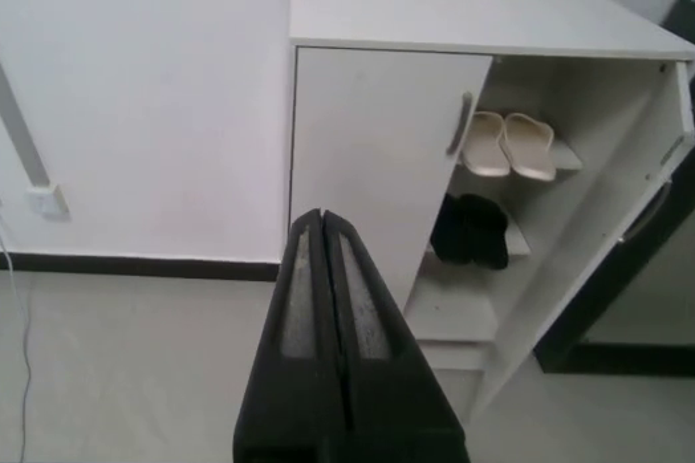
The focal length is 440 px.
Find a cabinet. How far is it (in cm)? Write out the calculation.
Location: (379, 146)
Opposite edges: (290, 207), (641, 209)
Apparent size = √((641 - 290)² + (209 - 207)²) = 351 px
True size ≈ 47.9 cm
Depth = focal length × true size / apparent size = 440 × 47.9 / 351 = 60.0 cm
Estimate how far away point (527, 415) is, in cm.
96.5
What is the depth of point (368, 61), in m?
0.51
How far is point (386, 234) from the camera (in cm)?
71.1
